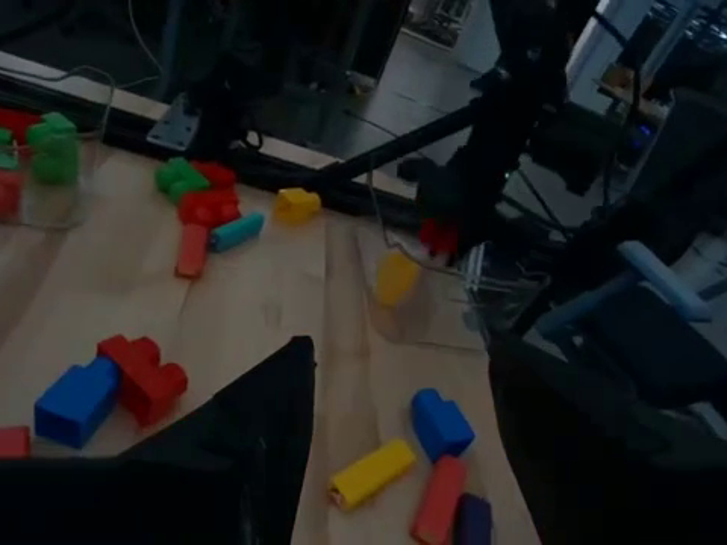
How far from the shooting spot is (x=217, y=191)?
56.5cm

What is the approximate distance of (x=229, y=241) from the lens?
53.3cm

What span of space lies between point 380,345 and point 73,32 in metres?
3.448

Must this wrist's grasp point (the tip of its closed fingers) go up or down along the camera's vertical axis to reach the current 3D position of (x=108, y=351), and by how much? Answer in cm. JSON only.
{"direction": "down", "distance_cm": 3.7}

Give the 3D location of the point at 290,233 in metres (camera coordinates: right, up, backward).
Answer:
(-0.091, 0.048, -0.612)

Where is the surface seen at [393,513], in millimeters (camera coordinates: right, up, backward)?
(22, -181, -363)

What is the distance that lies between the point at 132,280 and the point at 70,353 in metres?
0.099

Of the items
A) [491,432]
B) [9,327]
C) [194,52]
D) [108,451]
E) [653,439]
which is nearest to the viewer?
[653,439]

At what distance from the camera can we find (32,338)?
0.368 m

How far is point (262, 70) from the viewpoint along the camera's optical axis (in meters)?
0.584

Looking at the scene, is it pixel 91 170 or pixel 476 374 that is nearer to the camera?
pixel 476 374

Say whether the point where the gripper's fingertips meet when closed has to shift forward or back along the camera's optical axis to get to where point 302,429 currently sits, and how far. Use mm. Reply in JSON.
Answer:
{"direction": "back", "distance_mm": 19}

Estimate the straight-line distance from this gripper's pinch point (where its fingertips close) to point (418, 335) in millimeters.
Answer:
440

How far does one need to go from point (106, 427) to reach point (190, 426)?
32.2 cm

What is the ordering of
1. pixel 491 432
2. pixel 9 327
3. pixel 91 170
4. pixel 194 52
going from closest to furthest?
pixel 9 327 → pixel 491 432 → pixel 91 170 → pixel 194 52

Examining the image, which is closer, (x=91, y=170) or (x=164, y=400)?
(x=164, y=400)

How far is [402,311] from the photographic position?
0.568 metres

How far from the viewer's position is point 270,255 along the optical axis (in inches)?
22.12

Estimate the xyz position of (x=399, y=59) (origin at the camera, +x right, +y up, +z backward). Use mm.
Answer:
(339, 2029, -4678)

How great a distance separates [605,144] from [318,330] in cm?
32.7

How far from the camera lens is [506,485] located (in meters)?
0.423

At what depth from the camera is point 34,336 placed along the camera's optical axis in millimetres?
370

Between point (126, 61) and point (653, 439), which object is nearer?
point (653, 439)

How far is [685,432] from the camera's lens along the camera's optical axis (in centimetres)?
6.5

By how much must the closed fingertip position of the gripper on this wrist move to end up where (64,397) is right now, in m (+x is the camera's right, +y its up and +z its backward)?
(-0.200, -0.059, -0.198)

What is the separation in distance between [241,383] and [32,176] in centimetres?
54.9

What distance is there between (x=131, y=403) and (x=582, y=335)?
138.3 centimetres
